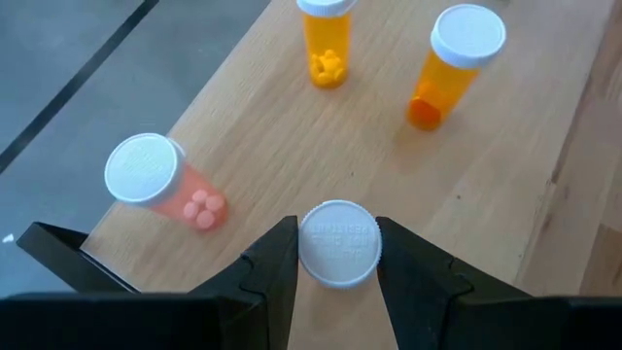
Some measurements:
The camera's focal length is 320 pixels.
Now find how far the surface at (50, 64) is from the white-capped bottle seen at (339, 244). (Unit: inches) Roughly is fine.
=> 70 inches
In this picture, how far from the camera is the white-capped bottle seen at (339, 244) in inches? Roughly is fine.
=> 4 inches
I'd like the distance from the camera to the surface at (116, 133). (Unit: inches) Roughly is fine.
=> 49 inches
